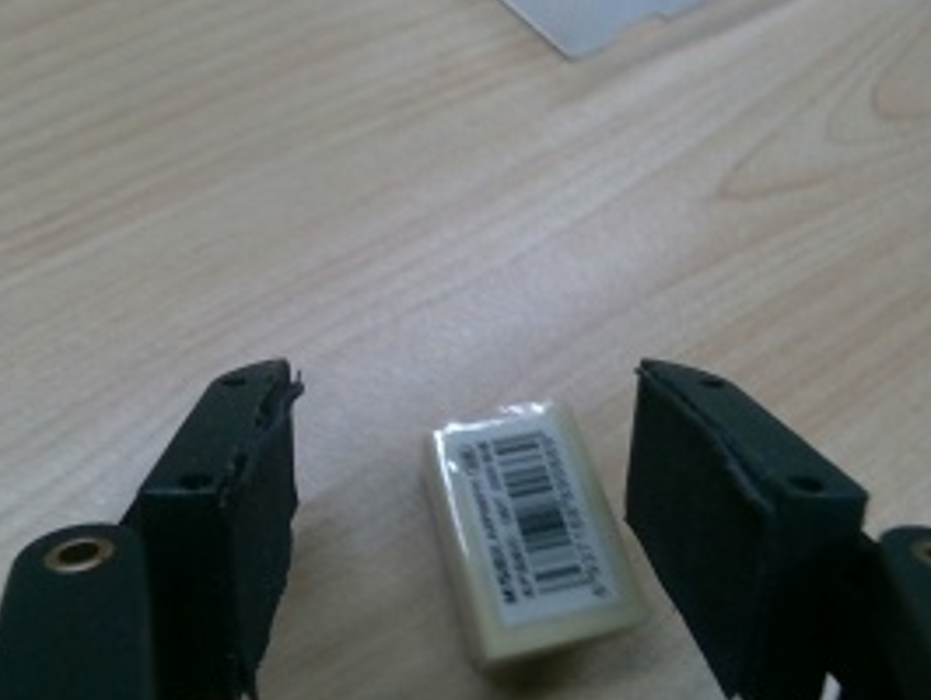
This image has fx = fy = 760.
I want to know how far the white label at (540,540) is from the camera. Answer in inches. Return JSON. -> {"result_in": 4.1}
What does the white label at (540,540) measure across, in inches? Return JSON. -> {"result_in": 0.6}
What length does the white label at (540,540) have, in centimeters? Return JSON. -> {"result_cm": 2.8}
